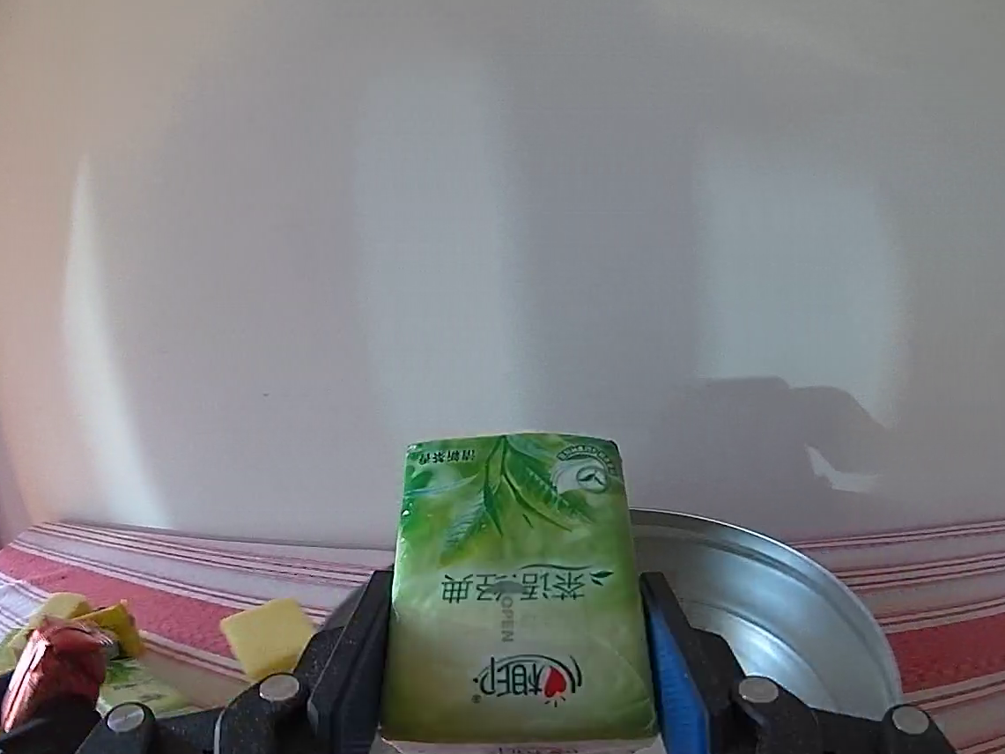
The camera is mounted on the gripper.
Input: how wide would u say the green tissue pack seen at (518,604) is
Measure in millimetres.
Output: 49 mm
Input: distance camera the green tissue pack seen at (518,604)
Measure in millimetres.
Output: 100 mm
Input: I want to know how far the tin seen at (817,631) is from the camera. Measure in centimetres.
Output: 21.8 cm
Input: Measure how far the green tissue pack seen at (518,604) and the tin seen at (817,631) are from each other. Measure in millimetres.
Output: 195 mm
